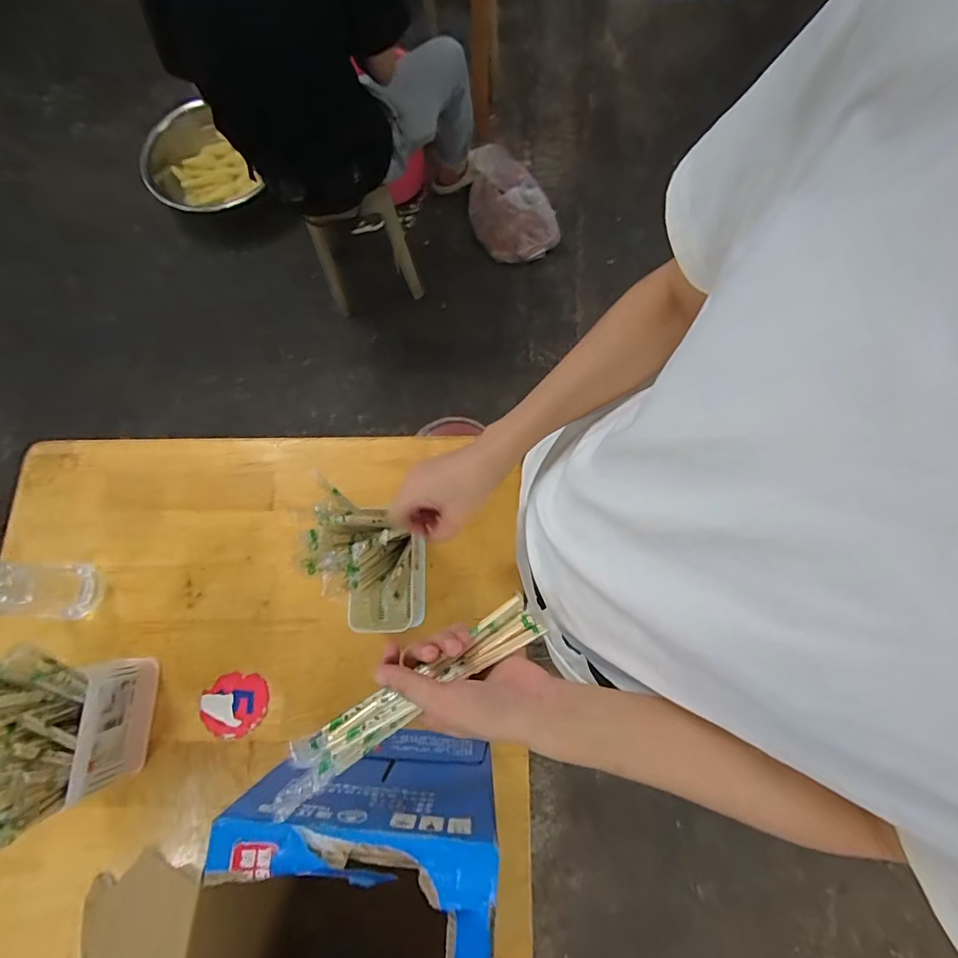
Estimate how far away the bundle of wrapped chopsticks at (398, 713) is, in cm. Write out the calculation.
Edges: (271, 803), (530, 616)
Physical size ≈ 26.5 cm
Size in the image = √((530 − 271)² + (803 − 616)²) = 319 px
Focal length ≈ 480 px
Distance from the camera = focal length × physical size / size in the image = 480 × 26.5 / 319 = 39.9 cm
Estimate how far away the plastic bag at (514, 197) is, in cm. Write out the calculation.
Edges: (476, 147), (537, 260)
Physical size ≈ 41.4 cm
Size in the image = √((537 − 476)² + (260 − 147)²) = 128 px
Distance from the camera = focal length × physical size / size in the image = 480 × 41.4 / 128 = 155.2 cm
